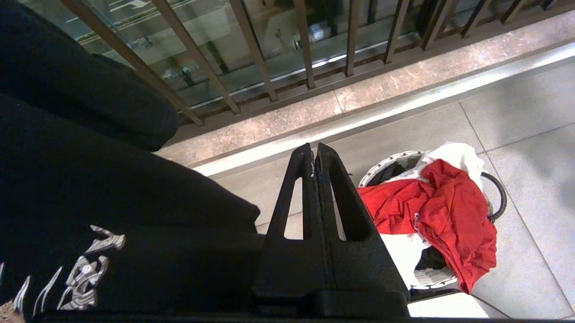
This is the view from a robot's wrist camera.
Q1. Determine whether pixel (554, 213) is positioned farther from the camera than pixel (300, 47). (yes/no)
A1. yes

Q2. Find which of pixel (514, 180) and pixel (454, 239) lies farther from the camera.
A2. pixel (514, 180)

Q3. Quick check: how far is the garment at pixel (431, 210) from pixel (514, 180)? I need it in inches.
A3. 24.7 inches

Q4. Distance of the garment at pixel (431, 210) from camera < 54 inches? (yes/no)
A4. yes

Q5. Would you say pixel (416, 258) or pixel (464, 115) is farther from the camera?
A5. pixel (464, 115)

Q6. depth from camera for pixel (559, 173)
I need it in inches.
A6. 43.2 inches

